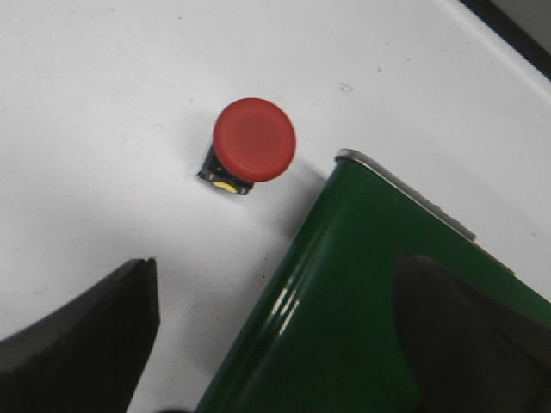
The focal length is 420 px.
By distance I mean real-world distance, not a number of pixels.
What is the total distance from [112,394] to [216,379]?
0.361 ft

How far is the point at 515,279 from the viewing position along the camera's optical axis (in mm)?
228

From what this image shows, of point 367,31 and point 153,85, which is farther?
point 367,31

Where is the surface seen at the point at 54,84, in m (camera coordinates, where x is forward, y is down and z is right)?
(0.237, -0.057, -0.123)

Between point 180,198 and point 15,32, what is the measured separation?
0.417 ft

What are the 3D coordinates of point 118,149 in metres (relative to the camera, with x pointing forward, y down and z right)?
(0.243, -0.022, -0.091)

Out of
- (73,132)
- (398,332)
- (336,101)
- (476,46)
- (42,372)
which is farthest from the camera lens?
(476,46)

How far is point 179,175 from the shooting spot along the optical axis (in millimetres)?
252

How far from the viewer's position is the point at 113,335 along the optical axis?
0.089 meters

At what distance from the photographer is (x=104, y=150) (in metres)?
0.241

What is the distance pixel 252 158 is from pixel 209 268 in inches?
3.67

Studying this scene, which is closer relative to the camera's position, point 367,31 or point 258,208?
point 258,208

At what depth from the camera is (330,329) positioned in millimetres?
196

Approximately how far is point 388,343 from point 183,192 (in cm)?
13.9

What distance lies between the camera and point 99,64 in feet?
0.803

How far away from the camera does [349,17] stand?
0.972ft

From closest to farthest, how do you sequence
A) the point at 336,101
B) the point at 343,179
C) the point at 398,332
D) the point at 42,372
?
the point at 42,372 < the point at 398,332 < the point at 343,179 < the point at 336,101

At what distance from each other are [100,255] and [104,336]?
16.3 cm

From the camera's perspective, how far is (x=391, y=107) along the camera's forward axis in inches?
11.75

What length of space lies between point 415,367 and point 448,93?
0.853 ft

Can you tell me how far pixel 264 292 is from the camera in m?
0.201

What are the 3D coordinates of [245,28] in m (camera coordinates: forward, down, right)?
(0.273, -0.102, -0.020)

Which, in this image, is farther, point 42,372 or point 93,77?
point 93,77
